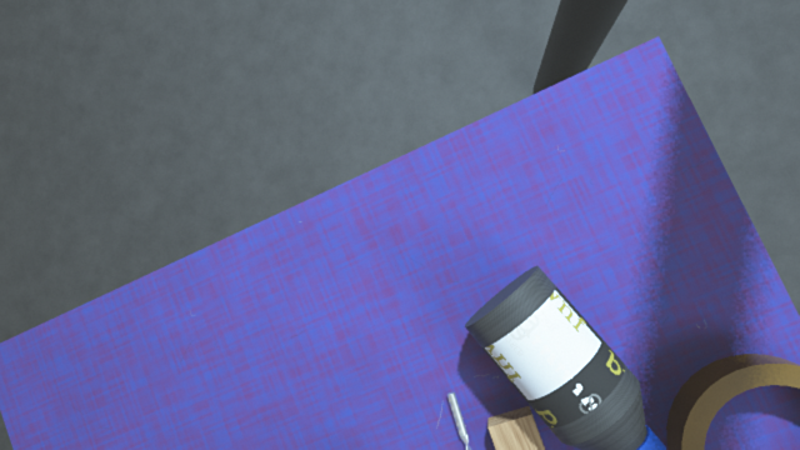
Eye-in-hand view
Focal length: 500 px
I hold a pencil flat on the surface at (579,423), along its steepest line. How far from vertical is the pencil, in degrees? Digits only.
67

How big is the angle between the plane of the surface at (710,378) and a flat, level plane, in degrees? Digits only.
89

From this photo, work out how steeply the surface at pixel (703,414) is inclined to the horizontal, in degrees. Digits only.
0

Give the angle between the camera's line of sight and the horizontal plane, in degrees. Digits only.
80

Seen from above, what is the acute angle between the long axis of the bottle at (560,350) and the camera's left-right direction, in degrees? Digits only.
50

